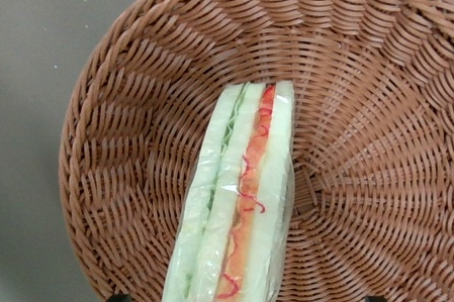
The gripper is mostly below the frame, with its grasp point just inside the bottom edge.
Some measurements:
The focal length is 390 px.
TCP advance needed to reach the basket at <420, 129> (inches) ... 4.3
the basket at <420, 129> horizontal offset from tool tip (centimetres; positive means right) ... 10.5
